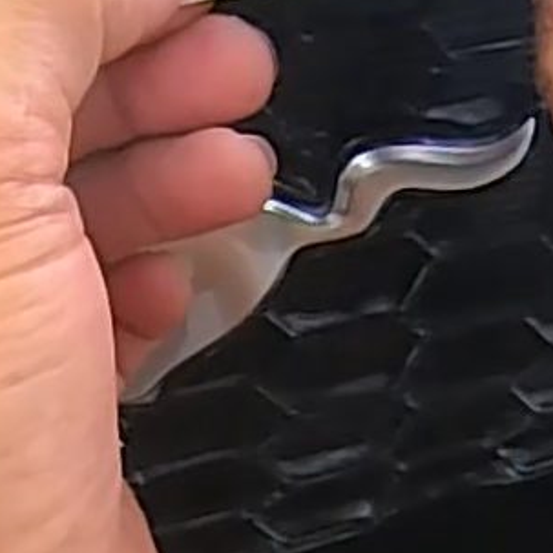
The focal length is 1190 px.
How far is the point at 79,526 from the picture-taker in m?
0.140

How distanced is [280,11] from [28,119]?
11.3 centimetres

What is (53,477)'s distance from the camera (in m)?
0.135

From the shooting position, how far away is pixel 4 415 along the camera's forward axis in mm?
131

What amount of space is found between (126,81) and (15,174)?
5.9 cm

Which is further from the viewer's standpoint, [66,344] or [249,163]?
[249,163]

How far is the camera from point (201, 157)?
0.190 metres

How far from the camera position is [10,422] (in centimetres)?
13.1

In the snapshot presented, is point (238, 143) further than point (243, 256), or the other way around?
point (243, 256)

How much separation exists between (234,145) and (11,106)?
0.052 m

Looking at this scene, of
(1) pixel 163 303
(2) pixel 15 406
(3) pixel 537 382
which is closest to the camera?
(2) pixel 15 406

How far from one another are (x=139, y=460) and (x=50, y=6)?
0.572 ft

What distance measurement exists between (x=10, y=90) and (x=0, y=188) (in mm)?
13

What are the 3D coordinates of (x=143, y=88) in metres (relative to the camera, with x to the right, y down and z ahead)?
(-0.021, -0.030, 0.195)

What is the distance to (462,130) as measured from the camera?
10.50 inches

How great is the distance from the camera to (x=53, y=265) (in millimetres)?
143

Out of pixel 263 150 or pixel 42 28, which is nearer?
pixel 42 28

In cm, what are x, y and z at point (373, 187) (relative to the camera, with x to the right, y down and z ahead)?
(2.1, -1.9, 26.1)

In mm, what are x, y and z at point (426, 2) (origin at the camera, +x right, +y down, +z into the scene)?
(31, -57, 256)

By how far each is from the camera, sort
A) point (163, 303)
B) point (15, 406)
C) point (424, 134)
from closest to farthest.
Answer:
point (15, 406) → point (163, 303) → point (424, 134)

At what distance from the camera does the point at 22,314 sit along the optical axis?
0.447ft

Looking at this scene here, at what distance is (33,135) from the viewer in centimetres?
14.5
